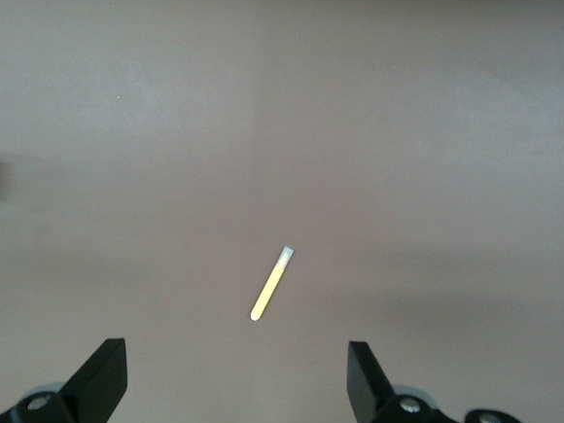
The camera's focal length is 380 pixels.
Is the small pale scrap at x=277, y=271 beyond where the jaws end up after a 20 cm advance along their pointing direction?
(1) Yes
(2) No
(1) Yes
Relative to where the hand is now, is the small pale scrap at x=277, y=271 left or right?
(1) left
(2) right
(2) right
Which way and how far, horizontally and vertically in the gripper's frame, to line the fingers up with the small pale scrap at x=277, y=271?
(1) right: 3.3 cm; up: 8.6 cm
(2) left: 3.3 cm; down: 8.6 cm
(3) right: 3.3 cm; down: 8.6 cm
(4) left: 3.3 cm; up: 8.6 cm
(3) right: 3.3 cm; down: 8.6 cm
